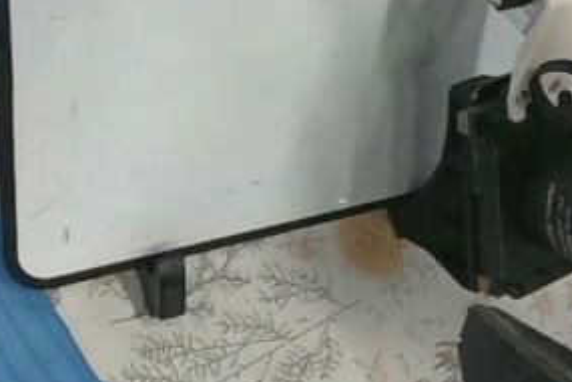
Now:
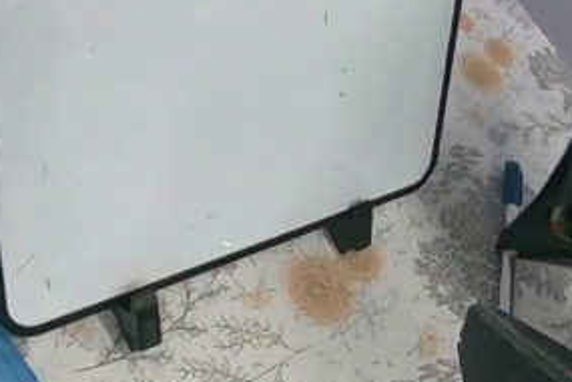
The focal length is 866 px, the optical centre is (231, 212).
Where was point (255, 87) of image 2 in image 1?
[320, 19]
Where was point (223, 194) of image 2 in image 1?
[277, 136]
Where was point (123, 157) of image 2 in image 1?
[172, 94]
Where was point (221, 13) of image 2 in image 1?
out of view
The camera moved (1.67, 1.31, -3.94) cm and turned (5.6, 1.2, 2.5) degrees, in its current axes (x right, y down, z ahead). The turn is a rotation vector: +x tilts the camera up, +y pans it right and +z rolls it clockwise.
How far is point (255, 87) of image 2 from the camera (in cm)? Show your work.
Same point in image 1: (320, 19)
Lens distortion: small
Without the rotation = (320, 19) rotated by (-5.6, -1.2, -2.5) degrees = (294, 103)
Shift in x = 294 - 255 = 39 px
Pixels from centre = 294 - 231 = 63 px
Depth = (focal length * move right - pixels from centre * move ahead) / shift = (866 * 1.67 - 63 * (-3.94)) / 39 = (1446.22 - (-248.22)) / 39 = 1694.44 / 39 = 43.4 cm
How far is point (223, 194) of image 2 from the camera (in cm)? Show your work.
Same point in image 1: (277, 136)
Lens distortion: small
Without the rotation = (277, 136) rotated by (-5.6, -1.2, -2.5) degrees = (257, 219)
Shift in x = 257 - 223 = 34 px
Pixels from centre = 257 - 231 = 26 px
Depth = (focal length * move right - pixels from centre * move ahead) / shift = (866 * 1.67 - 26 * (-3.94)) / 34 = (1446.22 - (-102.44)) / 34 = 1548.66 / 34 = 45.5 cm
